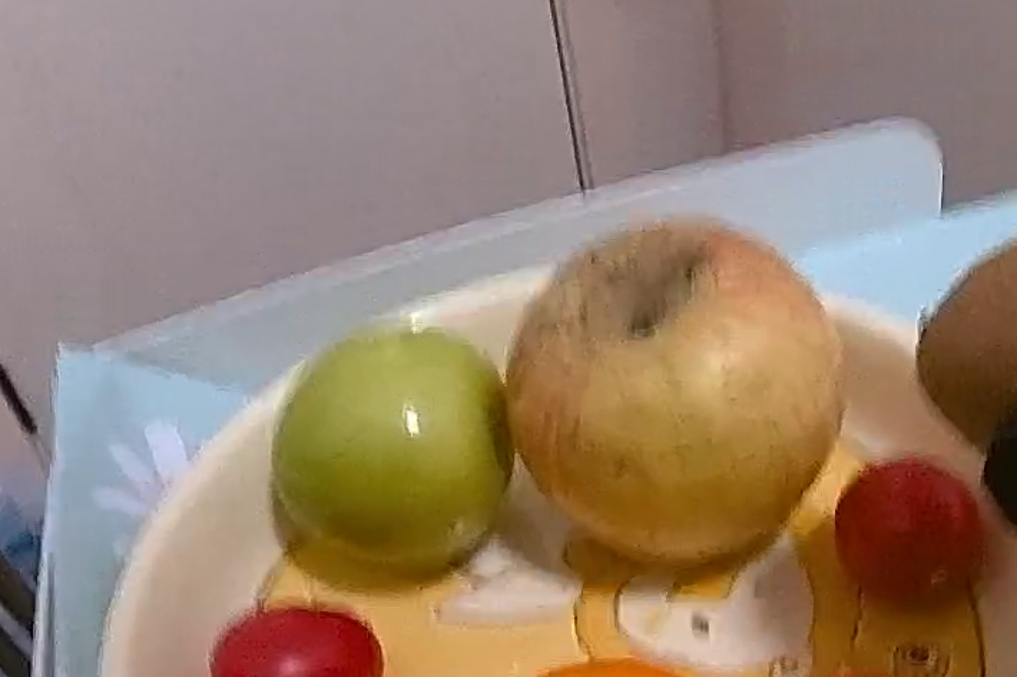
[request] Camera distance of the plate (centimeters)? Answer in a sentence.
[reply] The range from the camera to the plate is 19.5cm.
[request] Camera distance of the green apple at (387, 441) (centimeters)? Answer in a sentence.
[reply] The range from the camera to the green apple at (387, 441) is 21.9cm.
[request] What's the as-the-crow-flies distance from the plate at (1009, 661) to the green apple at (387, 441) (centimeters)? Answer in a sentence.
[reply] The direct distance between the plate at (1009, 661) and the green apple at (387, 441) works out to 13.3cm.
